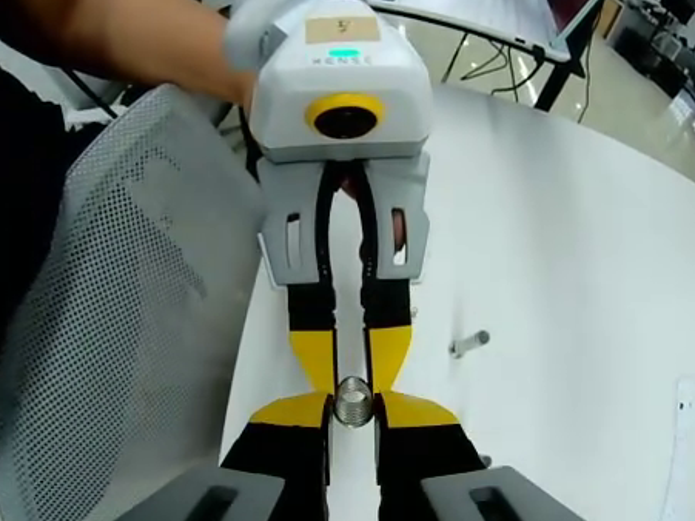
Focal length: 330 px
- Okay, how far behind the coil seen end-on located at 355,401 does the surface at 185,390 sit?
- approx. 14.6 centimeters
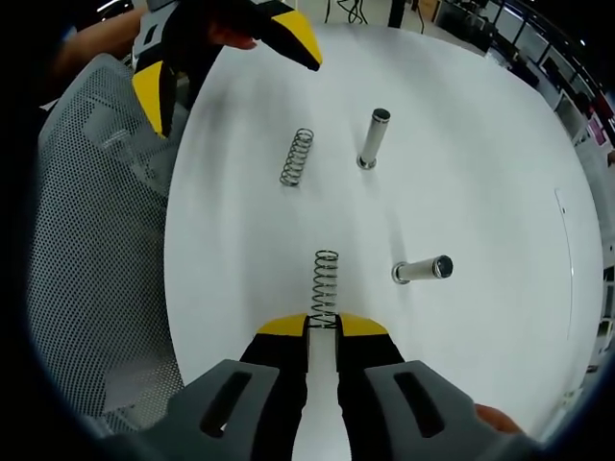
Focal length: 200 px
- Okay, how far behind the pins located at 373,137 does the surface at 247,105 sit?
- approx. 6.3 centimeters
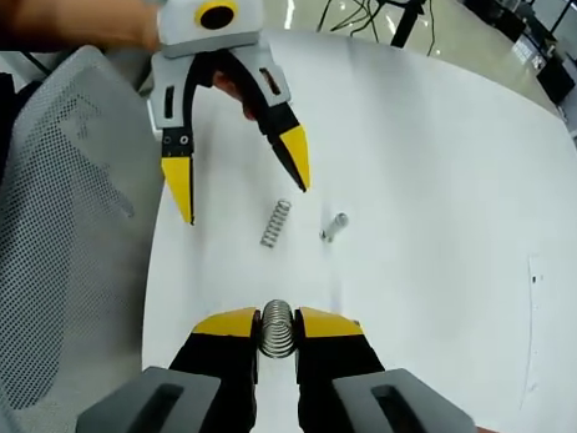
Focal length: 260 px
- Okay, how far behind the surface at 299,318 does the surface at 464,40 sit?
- approx. 188.5 centimeters
